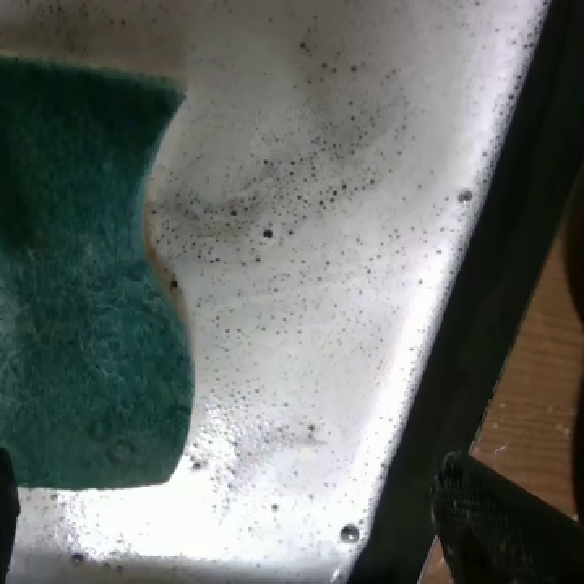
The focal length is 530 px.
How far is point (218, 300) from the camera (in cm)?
16.5
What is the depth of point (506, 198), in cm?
17.0
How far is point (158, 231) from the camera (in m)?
0.154
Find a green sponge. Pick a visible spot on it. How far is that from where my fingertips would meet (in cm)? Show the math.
Where the fingertips would meet: pixel (222, 479), depth ≈ 9.5 cm
Green sponge: pixel (21, 137), depth ≈ 12.9 cm
Ahead = object depth - fingertip depth = 12.9 - 9.5 = 3.4 cm
Right of the fingertips ≈ -4.9 cm
Down from the fingertips ≈ -7.2 cm
Total distance = sqrt(ahead^2 + right^2 + down^2) = sqrt(3.4^2 + (-4.9)^2 + (-7.2)^2) = 9.3 cm
